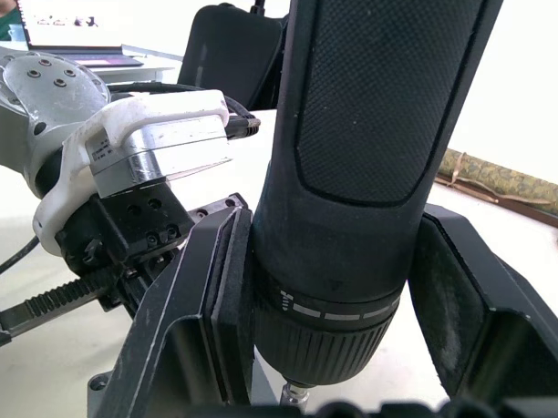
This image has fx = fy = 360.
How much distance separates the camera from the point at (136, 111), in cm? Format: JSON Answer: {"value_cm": 10.4}
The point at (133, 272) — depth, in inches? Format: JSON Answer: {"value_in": 6.0}
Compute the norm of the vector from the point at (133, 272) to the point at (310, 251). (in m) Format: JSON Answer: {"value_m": 0.104}
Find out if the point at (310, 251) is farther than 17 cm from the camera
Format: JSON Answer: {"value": false}
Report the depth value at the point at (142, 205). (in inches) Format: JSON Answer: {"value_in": 6.0}
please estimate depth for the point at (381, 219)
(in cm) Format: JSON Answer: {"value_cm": 7.2}
